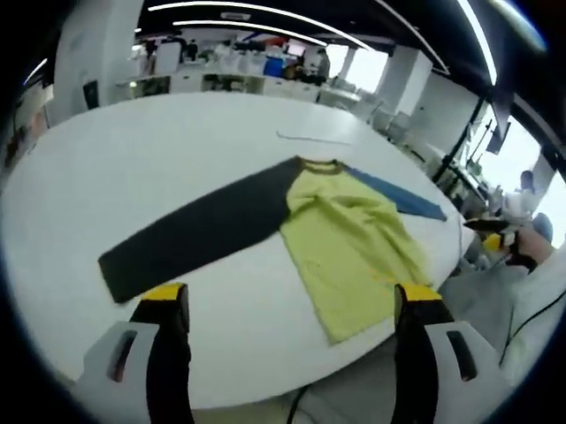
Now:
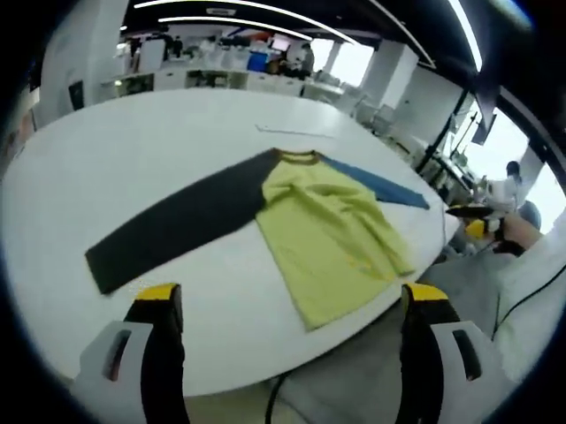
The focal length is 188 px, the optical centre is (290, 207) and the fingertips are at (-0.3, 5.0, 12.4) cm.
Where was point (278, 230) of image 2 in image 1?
[302, 241]
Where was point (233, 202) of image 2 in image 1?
[256, 210]
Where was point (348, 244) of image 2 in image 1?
[370, 256]
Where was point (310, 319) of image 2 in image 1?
[333, 333]
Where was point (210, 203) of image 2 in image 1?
[232, 212]
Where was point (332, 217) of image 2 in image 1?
[356, 229]
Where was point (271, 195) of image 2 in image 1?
[296, 206]
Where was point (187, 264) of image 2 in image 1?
[208, 274]
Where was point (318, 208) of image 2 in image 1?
[342, 219]
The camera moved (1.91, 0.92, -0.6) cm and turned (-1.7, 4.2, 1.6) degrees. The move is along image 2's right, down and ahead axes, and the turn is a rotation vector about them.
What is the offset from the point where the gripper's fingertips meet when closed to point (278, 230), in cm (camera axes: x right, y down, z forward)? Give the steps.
Match in image 1: (302, 241)
Lens distortion: too large to triangulate
Depth: about 29.4 cm
Right of the camera = (x - centre x) * depth / focal length = (278 - 290) * 29.4 / 188 = -1.9 cm
Down from the camera = (y - centre y) * depth / focal length = (230 - 207) * 29.4 / 188 = 3.6 cm
Offset = (right, down, depth) - fingertips = (-1.9, 3.6, 29.4) - (-0.3, 5.0, 12.4) = (-1.6, -1.4, 17.0) cm
Between the fingers? no
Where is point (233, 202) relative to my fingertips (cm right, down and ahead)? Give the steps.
Match in image 1: (256, 210)
Lens distortion: too large to triangulate
Depth: about 30.4 cm
Right of the camera: about -9.5 cm
Down from the camera: about -0.7 cm
Offset = (right, down, depth) - fingertips = (-9.5, -0.7, 30.4) - (-0.3, 5.0, 12.4) = (-9.2, -5.7, 18.0) cm
Between the fingers? no
